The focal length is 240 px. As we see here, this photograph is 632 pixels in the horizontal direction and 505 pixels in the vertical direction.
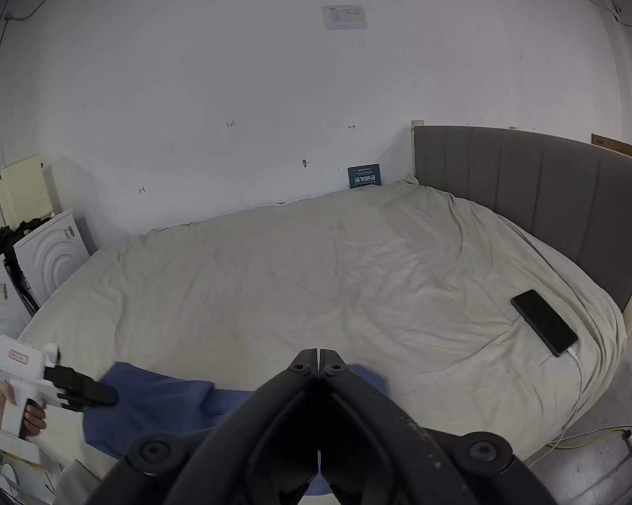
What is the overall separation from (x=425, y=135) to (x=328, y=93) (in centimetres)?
52.2

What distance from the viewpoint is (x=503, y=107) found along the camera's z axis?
40.97 inches

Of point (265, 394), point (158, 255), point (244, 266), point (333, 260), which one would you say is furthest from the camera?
point (158, 255)

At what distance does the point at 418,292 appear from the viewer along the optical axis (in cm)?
44.3

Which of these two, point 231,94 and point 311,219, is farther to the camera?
point 231,94

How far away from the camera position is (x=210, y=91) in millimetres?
952

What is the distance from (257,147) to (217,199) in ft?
1.168

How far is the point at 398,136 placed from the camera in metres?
1.140

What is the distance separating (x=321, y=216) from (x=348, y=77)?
0.770 metres

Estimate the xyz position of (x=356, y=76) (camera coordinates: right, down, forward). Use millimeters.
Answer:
(200, -899, 982)

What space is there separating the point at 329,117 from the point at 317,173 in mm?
301

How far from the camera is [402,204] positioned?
85.7cm

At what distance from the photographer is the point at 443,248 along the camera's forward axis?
0.545m

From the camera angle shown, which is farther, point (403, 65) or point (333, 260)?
point (403, 65)

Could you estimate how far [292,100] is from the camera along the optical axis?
102.3cm

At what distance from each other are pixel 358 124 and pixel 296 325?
107.8 centimetres

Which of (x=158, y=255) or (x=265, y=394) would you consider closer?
(x=265, y=394)

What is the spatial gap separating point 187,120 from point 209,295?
100.9 centimetres

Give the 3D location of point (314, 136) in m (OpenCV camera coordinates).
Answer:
(-0.008, -0.592, 1.119)

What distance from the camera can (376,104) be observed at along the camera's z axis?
41.64 inches

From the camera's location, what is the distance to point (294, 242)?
730mm

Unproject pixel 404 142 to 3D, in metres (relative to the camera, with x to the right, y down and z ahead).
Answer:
(0.486, -0.607, 1.156)

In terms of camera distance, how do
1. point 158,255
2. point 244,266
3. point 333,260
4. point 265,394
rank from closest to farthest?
point 265,394 < point 333,260 < point 244,266 < point 158,255
